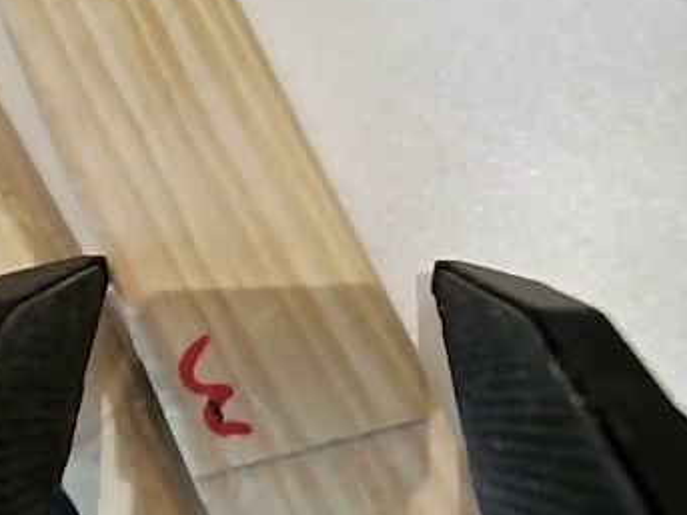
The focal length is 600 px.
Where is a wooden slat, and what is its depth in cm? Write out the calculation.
Position in the image: (259, 311)
Opposite edges: (88, 243), (303, 140)
Size in pixels = sqrt((303 - 88)^2 + (243 - 140)^2) = 238 px
Physical size: about 4.0 cm
Depth = focal length * physical size / size in pixels = 600 * 4.0 / 238 = 10.1 cm
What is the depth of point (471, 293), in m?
0.086
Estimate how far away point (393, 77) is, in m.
0.107
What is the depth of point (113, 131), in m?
0.101
